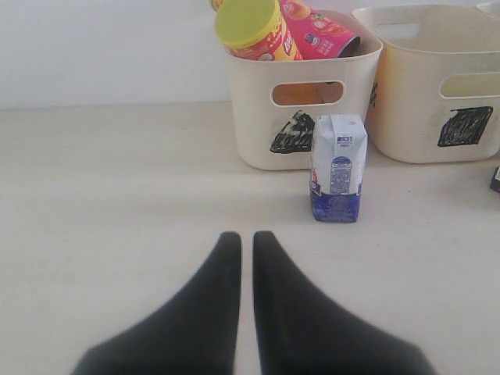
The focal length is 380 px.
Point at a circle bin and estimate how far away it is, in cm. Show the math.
Pixel: (273, 130)
Edges: (235, 127), (378, 59)
Size in the image = sqrt((378 - 235)^2 + (127 - 59)^2) = 158 px
Actual size ≈ 17.9 cm
Distance from the camera = focal length * actual size / size in the image = 380 * 17.9 / 158 = 43.1 cm
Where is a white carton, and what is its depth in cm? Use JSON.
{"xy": [339, 138], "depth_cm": 34.6}
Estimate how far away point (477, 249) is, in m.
0.36
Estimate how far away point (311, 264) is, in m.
0.35
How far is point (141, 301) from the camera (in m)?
0.33
